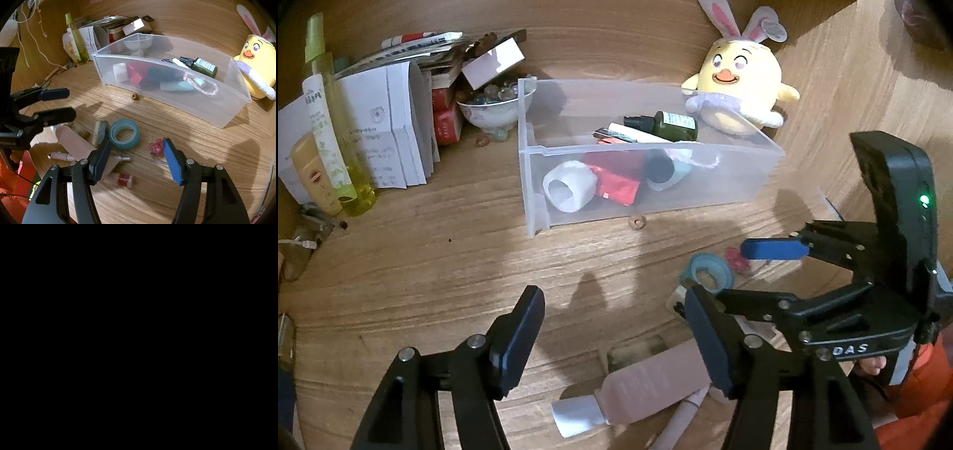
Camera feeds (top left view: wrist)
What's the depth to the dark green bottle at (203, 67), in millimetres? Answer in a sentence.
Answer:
The distance from the camera to the dark green bottle at (203, 67) is 172 millimetres.
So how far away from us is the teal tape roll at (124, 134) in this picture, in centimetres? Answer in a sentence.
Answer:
The z-distance from the camera to the teal tape roll at (124, 134) is 14.8 centimetres.
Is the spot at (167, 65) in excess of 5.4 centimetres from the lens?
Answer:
yep
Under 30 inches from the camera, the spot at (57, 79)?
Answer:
yep
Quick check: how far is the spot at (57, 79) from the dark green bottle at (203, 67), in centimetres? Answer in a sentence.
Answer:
The actual distance between the spot at (57, 79) and the dark green bottle at (203, 67) is close to 45.6 centimetres.
